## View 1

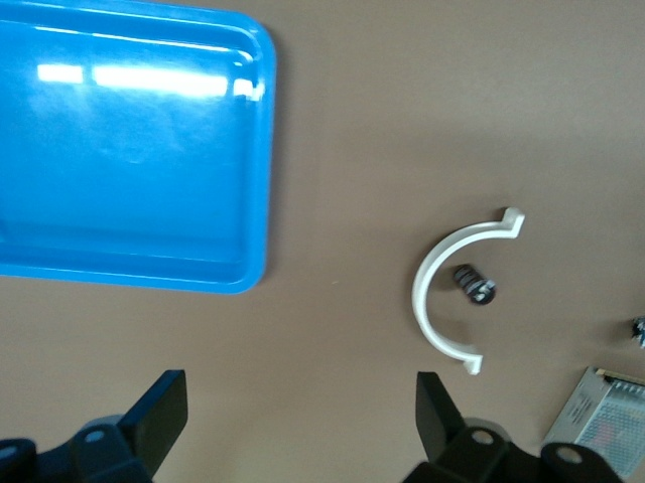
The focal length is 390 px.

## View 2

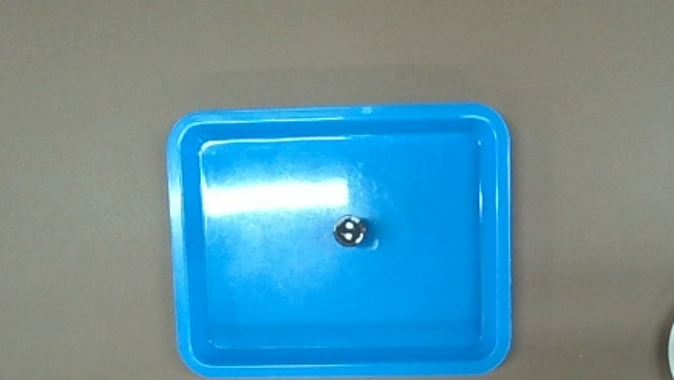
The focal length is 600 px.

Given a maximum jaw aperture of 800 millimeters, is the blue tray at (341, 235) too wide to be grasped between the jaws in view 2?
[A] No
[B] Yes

A

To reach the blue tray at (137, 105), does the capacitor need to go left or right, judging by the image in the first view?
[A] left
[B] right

A

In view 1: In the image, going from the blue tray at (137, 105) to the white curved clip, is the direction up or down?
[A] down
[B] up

A

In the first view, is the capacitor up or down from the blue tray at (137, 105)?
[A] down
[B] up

A

